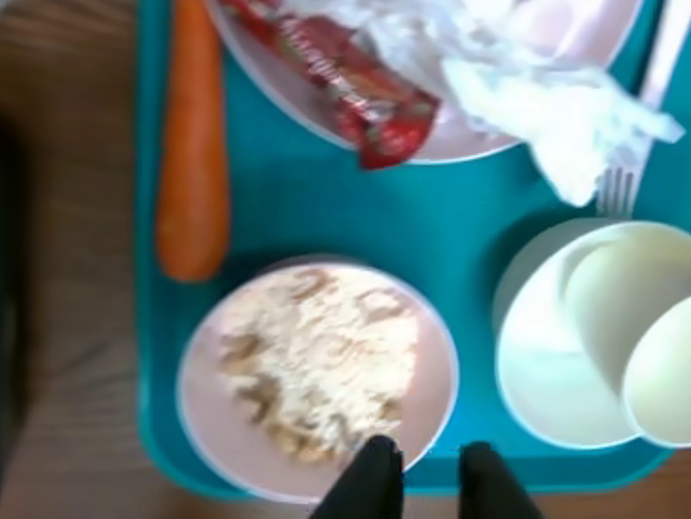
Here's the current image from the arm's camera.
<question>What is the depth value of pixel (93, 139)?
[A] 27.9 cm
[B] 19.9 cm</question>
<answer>A</answer>
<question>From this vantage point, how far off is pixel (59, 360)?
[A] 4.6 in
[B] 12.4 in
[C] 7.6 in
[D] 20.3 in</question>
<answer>B</answer>
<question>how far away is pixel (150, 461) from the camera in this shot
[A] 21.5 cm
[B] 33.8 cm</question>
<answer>B</answer>
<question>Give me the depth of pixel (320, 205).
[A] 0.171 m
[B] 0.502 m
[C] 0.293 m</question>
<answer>C</answer>
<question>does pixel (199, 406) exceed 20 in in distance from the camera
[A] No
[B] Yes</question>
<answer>A</answer>
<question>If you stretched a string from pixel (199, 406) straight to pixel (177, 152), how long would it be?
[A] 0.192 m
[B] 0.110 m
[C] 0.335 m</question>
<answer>B</answer>
